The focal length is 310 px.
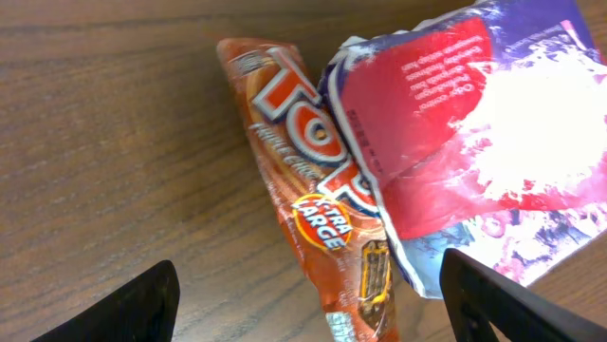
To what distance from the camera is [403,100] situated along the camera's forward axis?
0.120 meters

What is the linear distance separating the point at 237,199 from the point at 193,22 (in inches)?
3.71

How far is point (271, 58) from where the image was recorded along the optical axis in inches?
5.14

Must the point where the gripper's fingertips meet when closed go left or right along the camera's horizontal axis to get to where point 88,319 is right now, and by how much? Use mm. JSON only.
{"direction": "left", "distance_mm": 42}

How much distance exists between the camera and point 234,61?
12.9 centimetres

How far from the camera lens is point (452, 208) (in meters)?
0.121

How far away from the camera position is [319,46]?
0.568 feet

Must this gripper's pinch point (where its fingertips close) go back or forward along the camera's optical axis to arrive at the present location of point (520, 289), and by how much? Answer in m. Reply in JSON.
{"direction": "back", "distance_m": 0.026}

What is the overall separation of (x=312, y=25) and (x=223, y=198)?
107 mm

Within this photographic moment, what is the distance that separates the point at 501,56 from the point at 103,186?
18.5 centimetres

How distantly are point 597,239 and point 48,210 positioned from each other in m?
0.326

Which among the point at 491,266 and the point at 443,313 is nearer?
the point at 491,266

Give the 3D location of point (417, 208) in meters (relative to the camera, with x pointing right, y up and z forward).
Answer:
(0.046, -0.015, 0.121)

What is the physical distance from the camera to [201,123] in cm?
15.6

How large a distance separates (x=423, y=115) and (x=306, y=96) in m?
0.047

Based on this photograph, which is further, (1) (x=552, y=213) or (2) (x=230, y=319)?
(2) (x=230, y=319)

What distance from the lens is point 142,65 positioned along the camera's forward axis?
0.151 metres

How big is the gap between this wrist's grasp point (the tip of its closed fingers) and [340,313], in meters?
0.050

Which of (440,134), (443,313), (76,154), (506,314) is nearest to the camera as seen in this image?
(506,314)

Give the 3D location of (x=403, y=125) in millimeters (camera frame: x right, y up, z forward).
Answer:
(40, 17, 119)

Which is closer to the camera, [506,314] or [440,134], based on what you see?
[506,314]

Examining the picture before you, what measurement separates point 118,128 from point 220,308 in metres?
0.101

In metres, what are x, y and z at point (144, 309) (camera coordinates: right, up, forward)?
(-0.039, -0.035, 0.076)

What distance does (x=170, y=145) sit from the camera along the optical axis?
0.499 feet

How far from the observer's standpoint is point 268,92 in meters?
0.125

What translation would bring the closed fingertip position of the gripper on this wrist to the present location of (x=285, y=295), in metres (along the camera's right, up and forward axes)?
(-0.008, -0.031, 0.066)

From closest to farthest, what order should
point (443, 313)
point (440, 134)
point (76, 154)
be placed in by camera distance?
point (440, 134), point (76, 154), point (443, 313)
